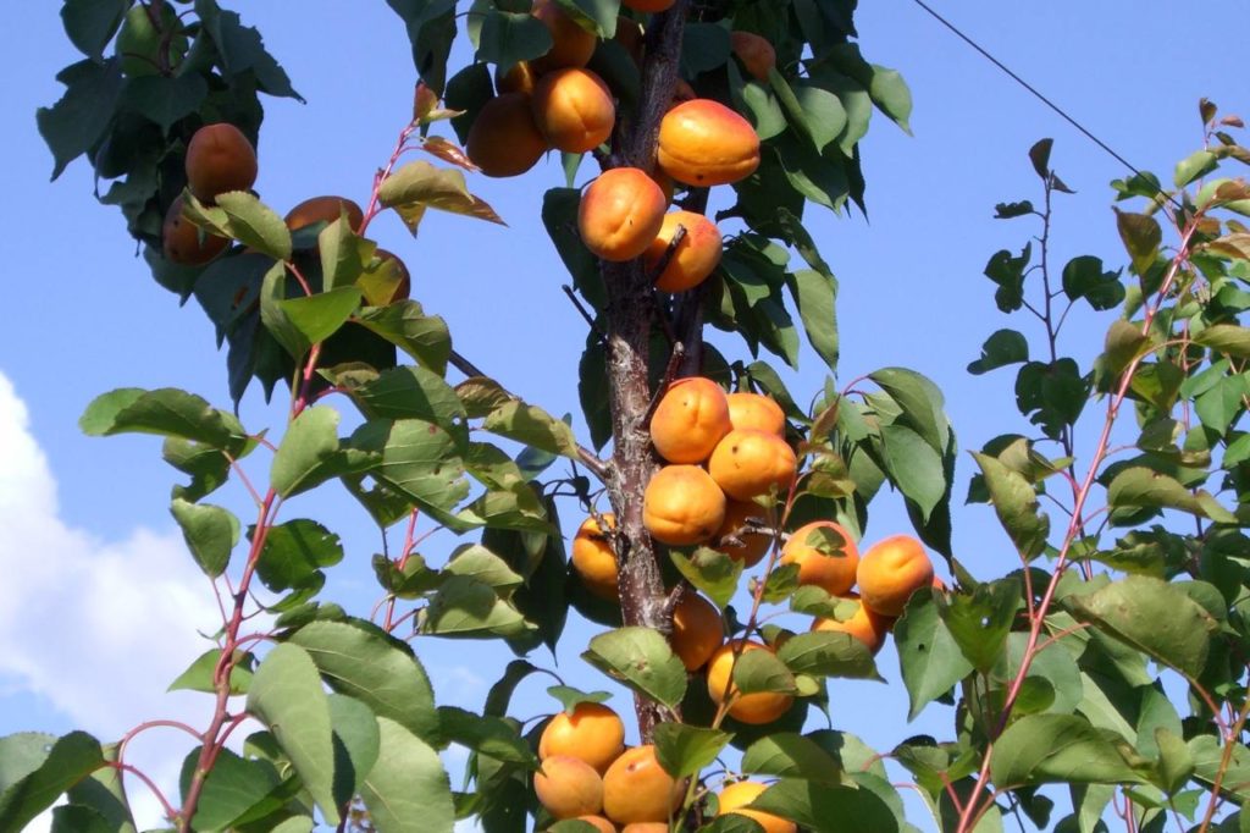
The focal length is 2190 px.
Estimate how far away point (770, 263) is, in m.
1.247
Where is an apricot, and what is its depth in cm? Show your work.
Pixel: (707, 144)
Endpoints: (661, 134), (759, 155)
Size in pixels = √((759 − 661)² + (155 − 134)²) = 100 px
Actual size ≈ 5.4 cm
Distance from the camera = focal length × actual size ÷ size in pixels = 2190 × 5.4 ÷ 100 = 118.3 cm
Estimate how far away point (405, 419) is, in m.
0.946
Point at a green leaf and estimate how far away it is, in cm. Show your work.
Pixel: (298, 720)
Endpoints: (274, 647), (333, 823)
Size in pixels = √((333 − 274)² + (823 − 647)²) = 186 px
Actual size ≈ 7.0 cm
Distance from the camera = focal length × actual size ÷ size in pixels = 2190 × 7.0 ÷ 186 = 82.4 cm
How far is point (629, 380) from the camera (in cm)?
116.1
